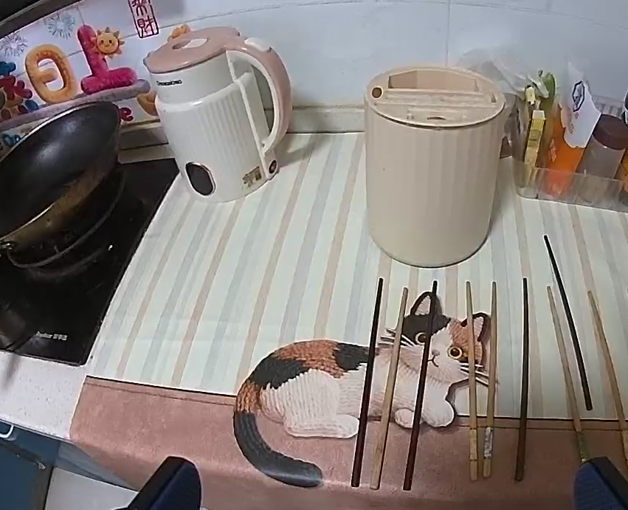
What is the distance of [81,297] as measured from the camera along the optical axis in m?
0.55

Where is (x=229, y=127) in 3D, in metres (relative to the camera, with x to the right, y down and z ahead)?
(-0.106, -0.157, 0.528)

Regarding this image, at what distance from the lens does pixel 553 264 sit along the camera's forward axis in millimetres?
454

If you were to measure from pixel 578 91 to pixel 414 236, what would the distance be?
268 mm

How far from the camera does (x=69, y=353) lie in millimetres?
492

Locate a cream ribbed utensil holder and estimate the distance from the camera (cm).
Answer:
[432, 163], 35.5 cm

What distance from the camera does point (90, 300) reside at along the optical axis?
1.771 ft

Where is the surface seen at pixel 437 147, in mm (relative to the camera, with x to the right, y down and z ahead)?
(95, -87, 338)

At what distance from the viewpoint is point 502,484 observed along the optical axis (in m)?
0.32

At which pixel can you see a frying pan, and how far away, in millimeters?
[46,181], 642 millimeters

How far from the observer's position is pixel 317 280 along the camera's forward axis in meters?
0.49

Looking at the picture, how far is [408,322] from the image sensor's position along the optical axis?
1.438 feet

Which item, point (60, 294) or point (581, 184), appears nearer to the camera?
point (581, 184)

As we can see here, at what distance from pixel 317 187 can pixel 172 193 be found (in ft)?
0.73

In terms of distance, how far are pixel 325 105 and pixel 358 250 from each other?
0.906ft

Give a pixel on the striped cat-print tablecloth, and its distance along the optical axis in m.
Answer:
(205, 300), 0.504 m

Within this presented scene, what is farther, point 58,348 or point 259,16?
point 259,16

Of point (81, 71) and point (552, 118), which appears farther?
point (81, 71)

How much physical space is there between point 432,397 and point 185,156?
413 millimetres

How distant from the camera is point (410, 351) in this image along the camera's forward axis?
41.6 cm
